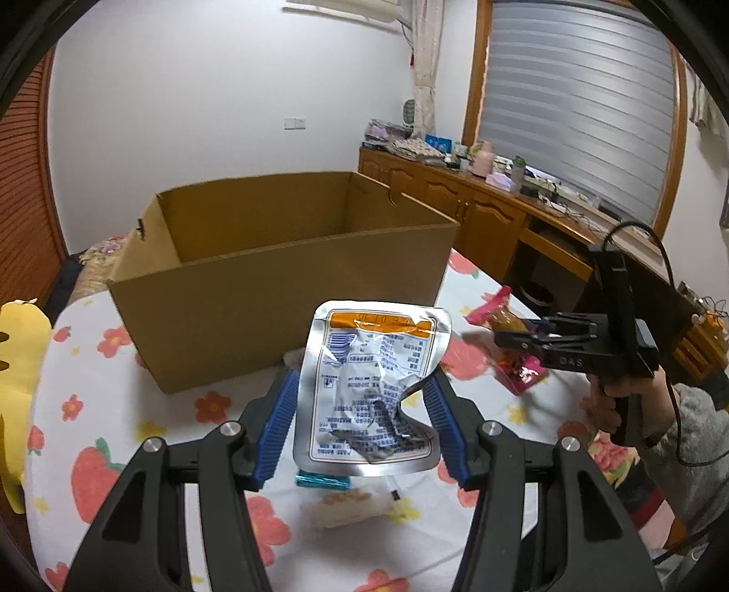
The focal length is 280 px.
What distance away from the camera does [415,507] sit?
15.6cm

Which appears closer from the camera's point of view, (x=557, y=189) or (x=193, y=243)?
(x=193, y=243)

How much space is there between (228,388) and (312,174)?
31.3 centimetres

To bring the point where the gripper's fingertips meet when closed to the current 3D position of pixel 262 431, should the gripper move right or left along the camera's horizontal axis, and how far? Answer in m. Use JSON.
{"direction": "left", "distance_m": 0.028}

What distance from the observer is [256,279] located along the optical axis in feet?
0.593

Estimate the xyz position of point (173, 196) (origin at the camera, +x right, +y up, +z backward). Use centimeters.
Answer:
(-25.1, 14.2, -29.2)

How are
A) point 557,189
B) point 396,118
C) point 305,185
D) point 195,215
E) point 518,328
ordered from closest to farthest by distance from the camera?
point 518,328, point 195,215, point 305,185, point 557,189, point 396,118

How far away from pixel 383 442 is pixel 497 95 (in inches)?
84.75

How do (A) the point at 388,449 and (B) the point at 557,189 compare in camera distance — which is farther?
(B) the point at 557,189

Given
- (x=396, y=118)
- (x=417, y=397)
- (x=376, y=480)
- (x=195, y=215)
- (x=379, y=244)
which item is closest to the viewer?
(x=376, y=480)

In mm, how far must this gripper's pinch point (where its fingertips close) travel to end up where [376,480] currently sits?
104

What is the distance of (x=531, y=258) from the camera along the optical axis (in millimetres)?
1417

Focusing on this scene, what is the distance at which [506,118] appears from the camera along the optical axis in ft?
4.574

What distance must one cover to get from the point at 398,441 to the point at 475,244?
61.09 inches

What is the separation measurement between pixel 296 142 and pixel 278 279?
6.831 ft

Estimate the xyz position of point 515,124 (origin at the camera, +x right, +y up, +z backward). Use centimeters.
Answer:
(101.1, 116.6, -135.6)

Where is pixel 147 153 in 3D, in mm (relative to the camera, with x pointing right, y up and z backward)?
(-1433, 994, -1259)

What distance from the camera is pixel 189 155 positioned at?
4.780ft

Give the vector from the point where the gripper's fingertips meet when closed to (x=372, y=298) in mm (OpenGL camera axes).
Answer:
(10, 38, -125)

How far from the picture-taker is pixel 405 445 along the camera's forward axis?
3.80 inches

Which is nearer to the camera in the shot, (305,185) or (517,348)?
(517,348)

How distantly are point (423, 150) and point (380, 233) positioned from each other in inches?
72.35

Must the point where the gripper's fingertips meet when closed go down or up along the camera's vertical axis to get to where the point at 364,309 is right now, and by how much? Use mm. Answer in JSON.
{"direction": "up", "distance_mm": 31}

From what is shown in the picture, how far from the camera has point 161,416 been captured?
17.9 cm

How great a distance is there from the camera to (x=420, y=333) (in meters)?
0.123

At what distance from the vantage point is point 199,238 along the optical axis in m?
0.344
